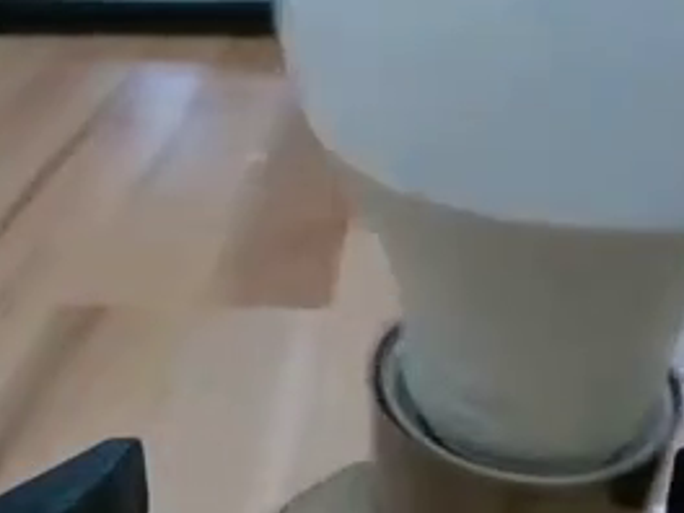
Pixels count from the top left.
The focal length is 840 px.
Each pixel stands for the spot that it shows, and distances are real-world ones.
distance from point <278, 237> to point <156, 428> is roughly 11.7 cm
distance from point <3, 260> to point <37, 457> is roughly 12.3 cm
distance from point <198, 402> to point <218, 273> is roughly 7.6 cm
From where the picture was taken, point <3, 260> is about 32.0 cm away.
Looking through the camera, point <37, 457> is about 22.0 cm away.
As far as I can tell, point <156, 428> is 23.1 cm from the camera.
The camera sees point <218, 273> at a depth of 30.8 cm.
